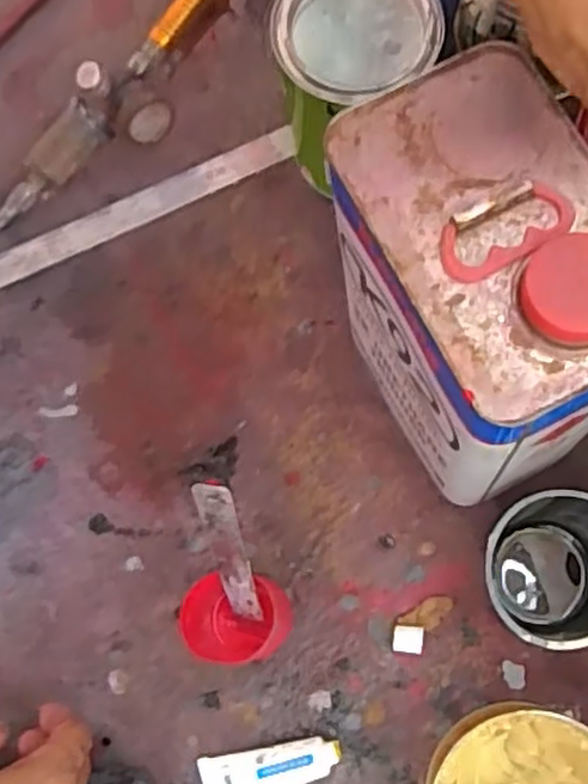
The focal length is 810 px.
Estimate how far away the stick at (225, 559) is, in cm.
45.9
